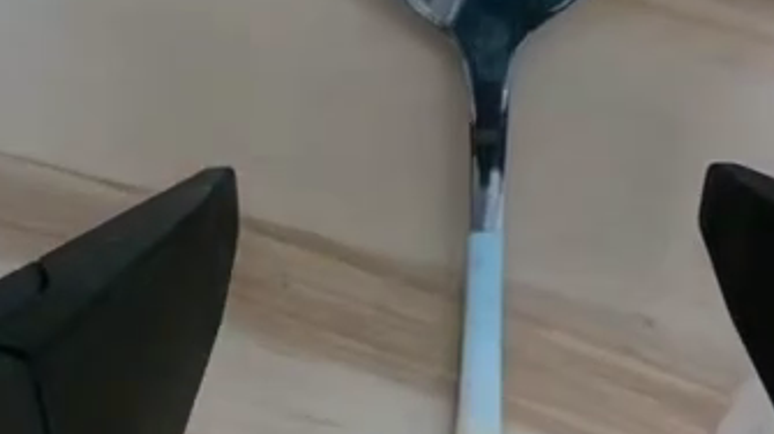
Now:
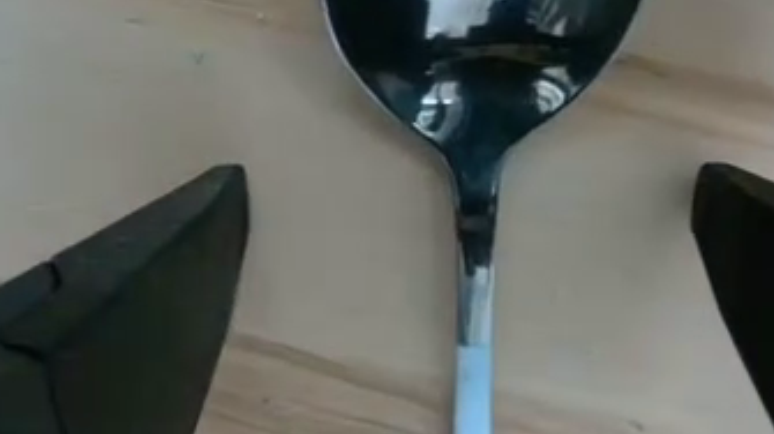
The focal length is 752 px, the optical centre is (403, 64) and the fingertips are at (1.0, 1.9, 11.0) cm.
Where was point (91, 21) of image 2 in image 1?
out of view
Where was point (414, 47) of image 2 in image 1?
out of view
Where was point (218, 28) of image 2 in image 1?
out of view
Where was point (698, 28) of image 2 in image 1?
out of view
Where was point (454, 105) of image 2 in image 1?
out of view
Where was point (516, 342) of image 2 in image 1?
[527, 237]
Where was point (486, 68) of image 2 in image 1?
out of view
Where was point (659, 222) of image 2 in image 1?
[672, 122]
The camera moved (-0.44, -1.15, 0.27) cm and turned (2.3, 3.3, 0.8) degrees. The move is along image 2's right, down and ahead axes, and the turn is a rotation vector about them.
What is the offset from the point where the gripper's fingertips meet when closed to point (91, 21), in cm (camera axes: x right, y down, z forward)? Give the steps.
In image 1: out of view, so can't triangulate
Depth ~ 10.1 cm
Right of the camera = (x - centre x) * depth / focal length = (91 - 403) * 10.1 / 752 = -4.2 cm
Down from the camera = (y - centre y) * depth / focal length = (21 - 64) * 10.1 / 752 = -0.6 cm
Offset = (right, down, depth) - fingertips = (-4.2, -0.6, 10.1) - (1.0, 1.9, 11.0) = (-5.2, -2.5, -0.9) cm
Between the fingers? no
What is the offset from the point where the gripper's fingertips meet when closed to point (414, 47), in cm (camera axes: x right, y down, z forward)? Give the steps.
In image 1: out of view, so can't triangulate
Depth ~ 9.1 cm
Right of the camera = (x - centre x) * depth / focal length = (414 - 403) * 9.1 / 752 = 0.1 cm
Down from the camera = (y - centre y) * depth / focal length = (47 - 64) * 9.1 / 752 = -0.2 cm
Offset = (right, down, depth) - fingertips = (0.1, -0.2, 9.1) - (1.0, 1.9, 11.0) = (-0.9, -2.1, -1.9) cm
Between the fingers? no
